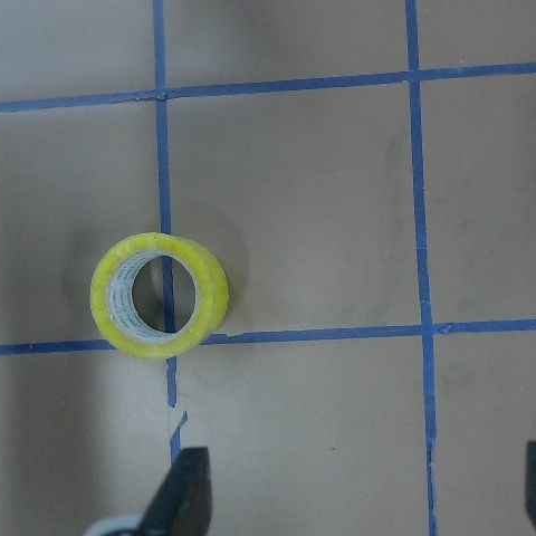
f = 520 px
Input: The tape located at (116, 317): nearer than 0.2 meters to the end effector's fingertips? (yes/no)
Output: No.
